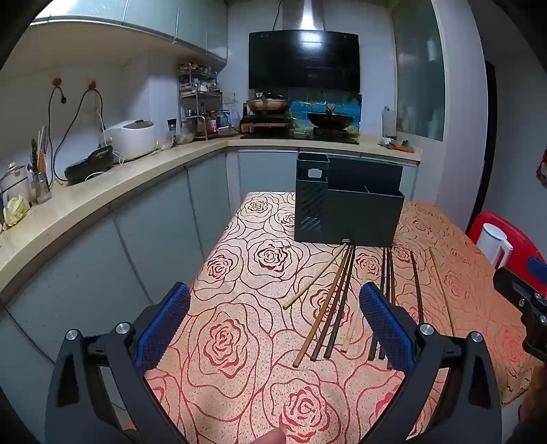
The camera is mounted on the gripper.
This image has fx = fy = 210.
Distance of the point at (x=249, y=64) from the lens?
The point at (x=249, y=64) sits 127.8 centimeters from the camera.
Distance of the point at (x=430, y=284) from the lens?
The point at (x=430, y=284) sits 28.5 centimeters from the camera.
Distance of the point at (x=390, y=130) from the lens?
The point at (x=390, y=130) sits 134.7 centimeters from the camera.
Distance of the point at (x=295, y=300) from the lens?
The point at (x=295, y=300) sits 28.5 centimeters from the camera.
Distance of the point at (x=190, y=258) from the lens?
The point at (x=190, y=258) sits 95.1 centimeters from the camera.
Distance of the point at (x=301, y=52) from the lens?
The point at (x=301, y=52) sits 116.7 centimeters from the camera.
